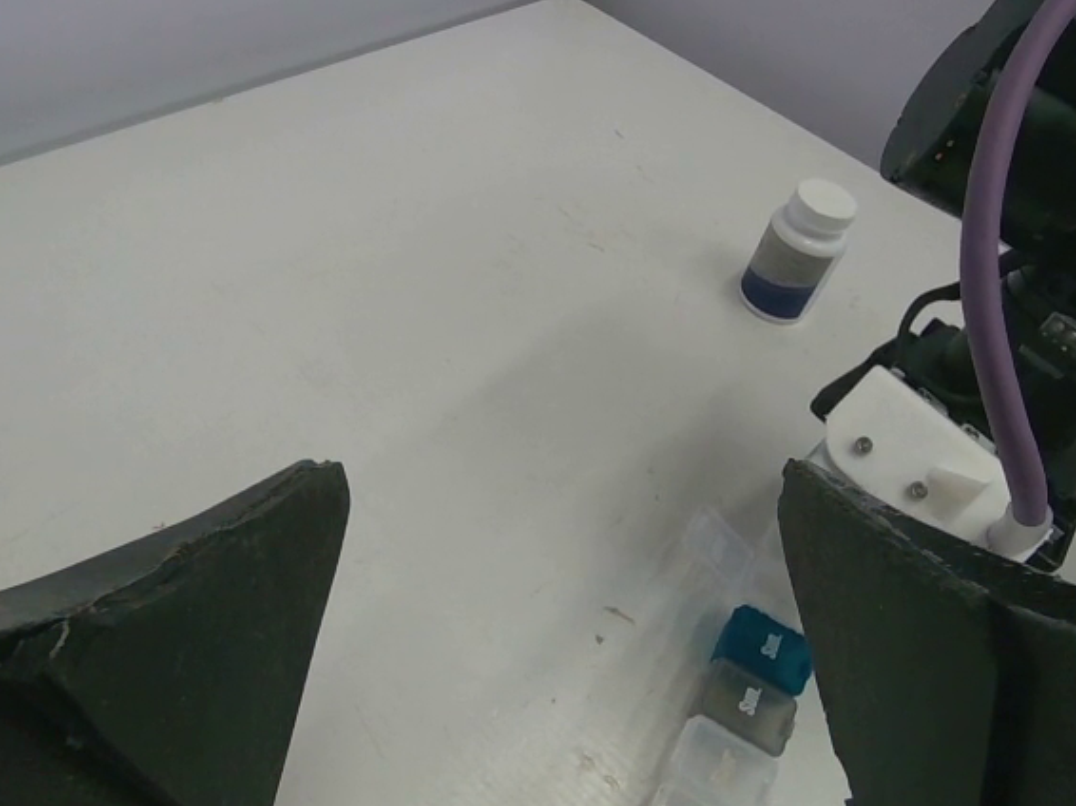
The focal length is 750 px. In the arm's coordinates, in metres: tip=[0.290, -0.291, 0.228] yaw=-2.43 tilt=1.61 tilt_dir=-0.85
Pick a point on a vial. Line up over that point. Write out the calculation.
Vial: pixel (805, 242)
Going straight down, the gripper lands at: (471, 767)
Gap right in the picture ≈ 0.171 m
Gap up in the picture ≈ 0.284 m
Picture right, in the arm's axes = (cos(yaw), sin(yaw)) = (cos(-2.43), sin(-2.43)) = (-0.757, -0.653)
Picture up, in the arm's axes = (-sin(yaw), cos(yaw)) = (0.653, -0.757)
Move = gap right × picture right + gap up × picture up = 0.171 × (-0.757, -0.653) + 0.284 × (0.653, -0.757) = (0.056, -0.327) m
Goal = tip + move = (0.290, -0.291) + (0.056, -0.327) = (0.346, -0.618) m
Length of the move = √(0.056² + (-0.327)²) = 0.332 m
Already lined up (within 0.02 m)? 0.332 ≥ 0.02, so no
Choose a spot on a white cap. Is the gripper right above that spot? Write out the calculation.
White cap: pixel (820, 208)
Going straight down, the gripper lands at: (471, 767)
Gap right in the picture ≈ 0.173 m
Gap up in the picture ≈ 0.291 m
Picture right, in the arm's axes = (cos(yaw), sin(yaw)) = (cos(-2.43), sin(-2.43)) = (-0.757, -0.653)
Picture up, in the arm's axes = (-sin(yaw), cos(yaw)) = (0.653, -0.757)
Move = gap right × picture right + gap up × picture up = 0.173 × (-0.757, -0.653) + 0.291 × (0.653, -0.757) = (0.059, -0.333) m
Goal = tip + move = (0.290, -0.291) + (0.059, -0.333) = (0.349, -0.624) m
Length of the move = √(0.059² + (-0.333)²) = 0.338 m
Lined up (within 0.02 m)? 0.338 ≥ 0.02, so no
